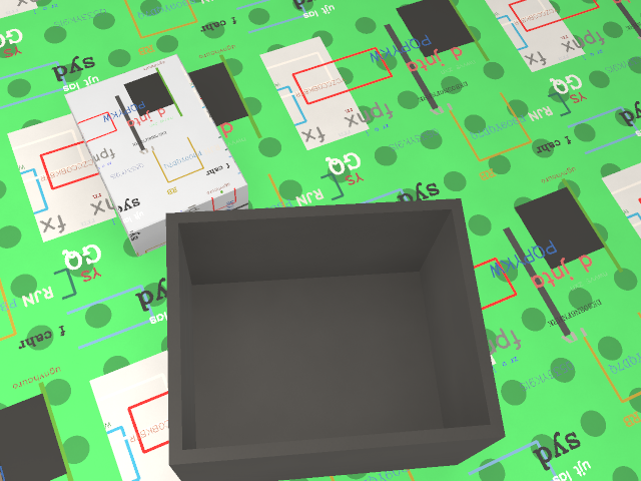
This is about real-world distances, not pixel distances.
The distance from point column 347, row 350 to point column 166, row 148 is 16.3 cm.
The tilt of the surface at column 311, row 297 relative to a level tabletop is 0 degrees.
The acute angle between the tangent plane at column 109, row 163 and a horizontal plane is 0 degrees.
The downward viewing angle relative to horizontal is 66 degrees.
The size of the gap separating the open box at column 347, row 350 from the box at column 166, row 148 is 2.6 cm.
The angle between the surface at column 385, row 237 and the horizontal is 90 degrees.
